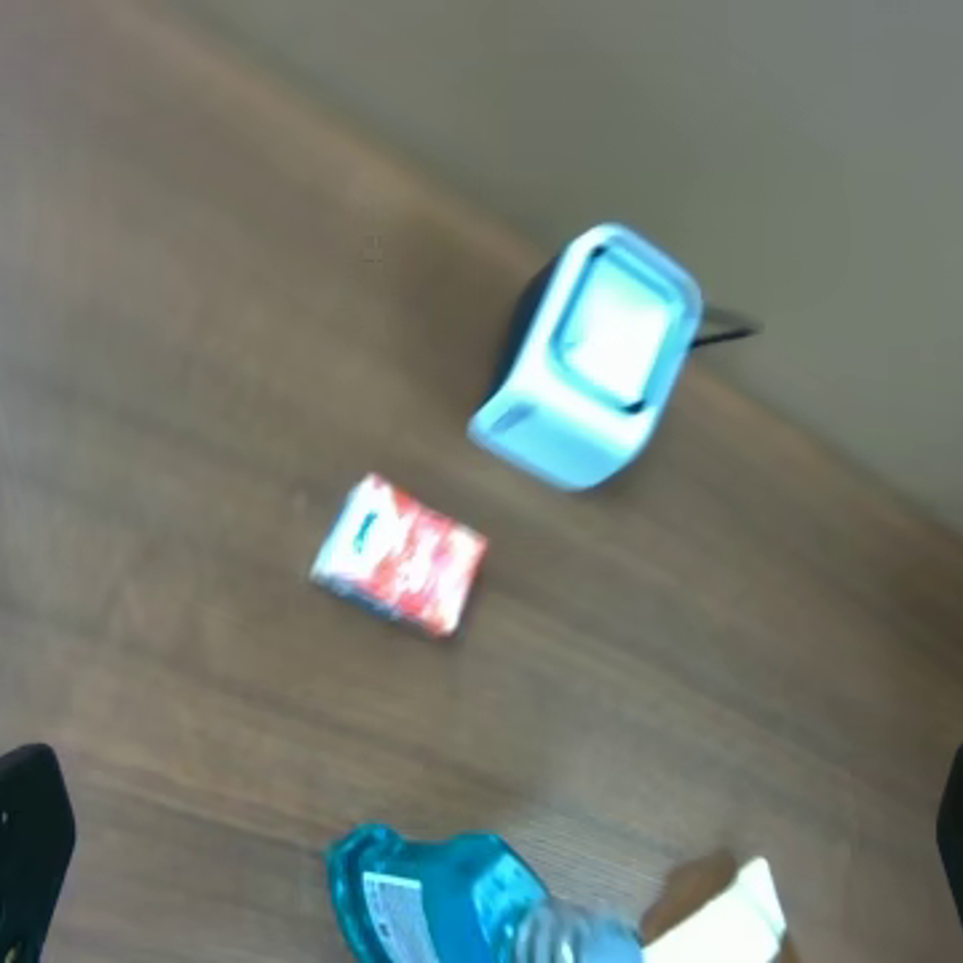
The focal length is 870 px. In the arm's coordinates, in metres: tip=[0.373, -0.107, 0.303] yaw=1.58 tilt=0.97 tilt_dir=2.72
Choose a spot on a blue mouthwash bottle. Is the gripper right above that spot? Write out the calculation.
Blue mouthwash bottle: at (440, 900)
Going straight down, the gripper lands at: (90, 820)
Error right in the picture ≈ 0.100 m
Error up in the picture ≈ -0.025 m
Picture right, in the arm's axes = (cos(yaw), sin(yaw)) = (cos(1.58), sin(1.58)) = (-0.009, 1.000)
Picture up, in the arm's axes = (-sin(yaw), cos(yaw)) = (-1.000, -0.009)
Move = error right × picture right + error up × picture up = 0.100 × (-0.009, 1.000) + (-0.025) × (-1.000, -0.009) = (0.024, 0.100) m
Goal = tip + move = (0.373, -0.107) + (0.024, 0.100) = (0.397, -0.007) m
Length of the move = √(0.024² + 0.100²) = 0.103 m
Lined up (within 0.02 m)? 0.103 ≥ 0.02, so no
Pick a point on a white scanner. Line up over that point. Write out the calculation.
White scanner: at (611, 306)
Going straight down, the gripper lands at: (90, 820)
Error right in the picture ≈ 0.210 m
Error up in the picture ≈ 0.271 m
Picture right, in the arm's axes = (cos(yaw), sin(yaw)) = (cos(1.58), sin(1.58)) = (-0.009, 1.000)
Picture up, in the arm's axes = (-sin(yaw), cos(yaw)) = (-1.000, -0.009)
Move = error right × picture right + error up × picture up = 0.210 × (-0.009, 1.000) + 0.271 × (-1.000, -0.009) = (-0.273, 0.208) m
Goal = tip + move = (0.373, -0.107) + (-0.273, 0.208) = (0.100, 0.101) m
Length of the move = √((-0.273)² + 0.208²) = 0.343 m
Already lined up (within 0.02 m)? 0.343 ≥ 0.02, so no
